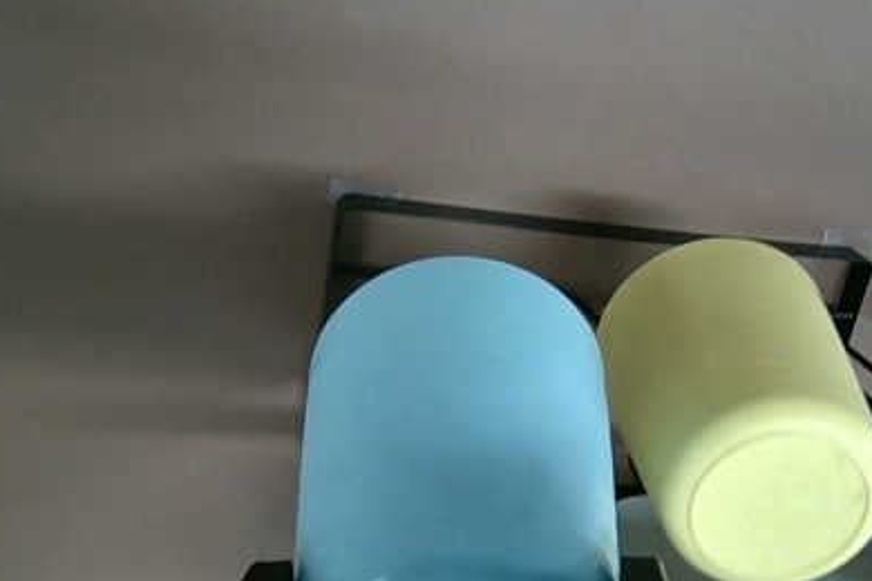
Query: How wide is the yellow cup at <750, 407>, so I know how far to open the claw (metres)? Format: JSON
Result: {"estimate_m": 0.062}
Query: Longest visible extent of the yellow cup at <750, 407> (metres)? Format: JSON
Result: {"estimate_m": 0.103}
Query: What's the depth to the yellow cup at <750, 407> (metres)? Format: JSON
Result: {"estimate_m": 0.206}
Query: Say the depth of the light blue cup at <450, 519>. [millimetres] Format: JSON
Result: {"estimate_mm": 139}
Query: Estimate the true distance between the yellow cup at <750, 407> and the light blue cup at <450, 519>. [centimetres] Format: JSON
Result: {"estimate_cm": 9.5}
